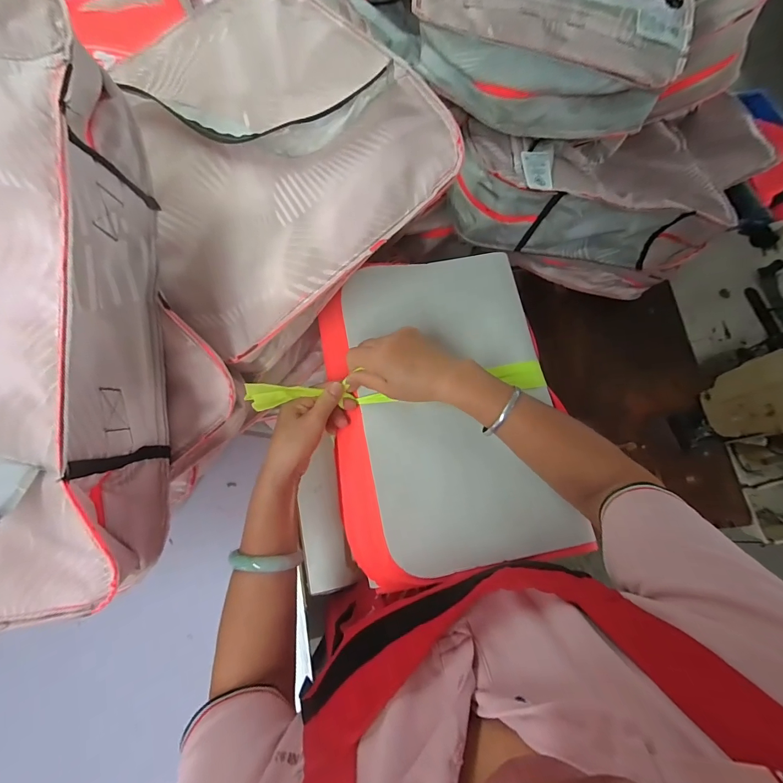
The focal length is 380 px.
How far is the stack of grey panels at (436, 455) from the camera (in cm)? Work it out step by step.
Edge pixels: (412, 264), (476, 569)
Physical size ≈ 37.7 cm
Size in pixels = √((476 - 412)² + (569 - 264)²) = 312 px
Distance from the camera = focal length · physical size / size in pixels = 380 · 37.7 / 312 = 45.9 cm
